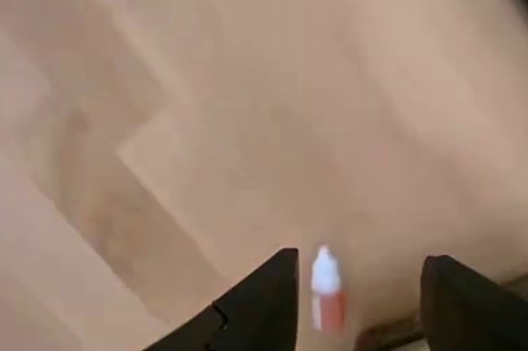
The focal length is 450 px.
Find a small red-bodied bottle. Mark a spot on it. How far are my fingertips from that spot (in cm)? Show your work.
Where the fingertips would meet: at (365, 267), depth ≈ 10.9 cm
Small red-bodied bottle: at (324, 289), depth ≈ 27.0 cm
Forward = object depth − fingertip depth = 27.0 − 10.9 = 16.1 cm
Right of the fingertips ≈ -0.9 cm
Down from the fingertips ≈ 4.1 cm
Straight-line distance = √(forward² + right² + down²) = √(16.1² + (-0.9)² + 4.1²) = 16.6 cm
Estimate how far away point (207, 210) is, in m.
0.263
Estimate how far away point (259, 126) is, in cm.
26.1
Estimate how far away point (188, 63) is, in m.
0.255
